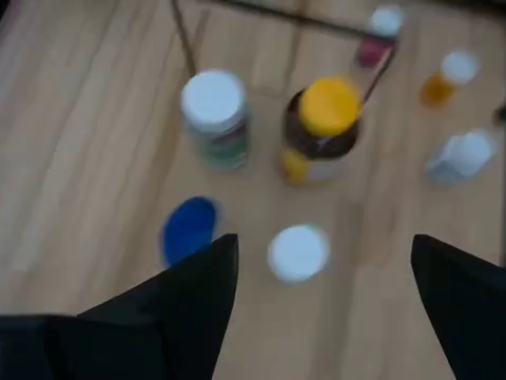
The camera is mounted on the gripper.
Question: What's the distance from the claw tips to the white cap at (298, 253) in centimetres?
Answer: 17.6 cm

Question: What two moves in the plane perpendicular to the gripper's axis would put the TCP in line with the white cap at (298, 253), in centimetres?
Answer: Left 1.1 cm, down 8.8 cm

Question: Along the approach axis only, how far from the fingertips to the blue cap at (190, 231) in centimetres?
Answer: 15.2 cm

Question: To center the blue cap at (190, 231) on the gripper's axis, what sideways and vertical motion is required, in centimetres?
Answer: Left 9.8 cm, down 6.8 cm

